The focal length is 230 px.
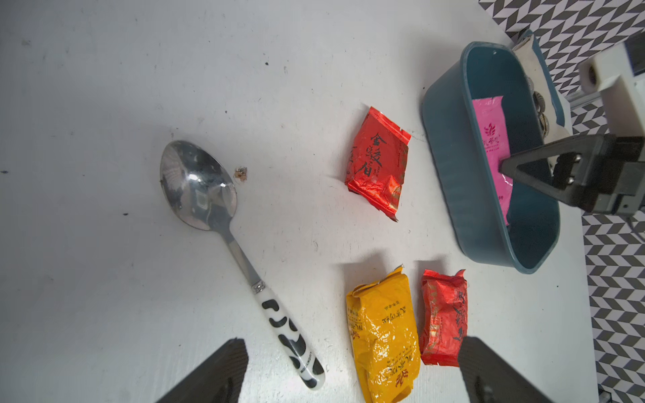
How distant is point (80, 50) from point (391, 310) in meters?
0.260

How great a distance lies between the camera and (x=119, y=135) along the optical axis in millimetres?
130

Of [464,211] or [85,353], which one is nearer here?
[85,353]

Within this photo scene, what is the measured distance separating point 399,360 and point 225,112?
0.231 metres

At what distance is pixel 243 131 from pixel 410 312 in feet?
0.654

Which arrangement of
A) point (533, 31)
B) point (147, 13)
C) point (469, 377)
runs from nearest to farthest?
1. point (469, 377)
2. point (147, 13)
3. point (533, 31)

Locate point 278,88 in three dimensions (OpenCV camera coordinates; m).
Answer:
(-0.043, -0.091, 0.187)

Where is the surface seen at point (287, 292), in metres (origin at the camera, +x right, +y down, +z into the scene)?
(-0.032, 0.060, 0.170)

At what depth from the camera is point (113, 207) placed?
4.92 inches

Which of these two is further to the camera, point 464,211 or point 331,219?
point 464,211

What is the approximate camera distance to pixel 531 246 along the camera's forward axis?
0.289m

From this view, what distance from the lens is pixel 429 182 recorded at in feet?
0.910

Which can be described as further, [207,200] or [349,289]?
[349,289]

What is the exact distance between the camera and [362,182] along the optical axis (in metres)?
0.194

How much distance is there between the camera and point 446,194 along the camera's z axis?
278mm

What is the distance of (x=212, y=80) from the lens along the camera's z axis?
160 mm

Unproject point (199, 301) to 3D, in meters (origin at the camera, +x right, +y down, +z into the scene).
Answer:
(-0.081, 0.055, 0.140)

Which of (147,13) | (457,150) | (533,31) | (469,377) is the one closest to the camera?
(469,377)

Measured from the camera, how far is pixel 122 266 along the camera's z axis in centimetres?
12.4

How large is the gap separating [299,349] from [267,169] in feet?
0.410

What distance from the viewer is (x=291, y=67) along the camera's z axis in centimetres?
19.6

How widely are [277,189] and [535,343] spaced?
479 millimetres

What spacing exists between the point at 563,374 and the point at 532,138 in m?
0.424
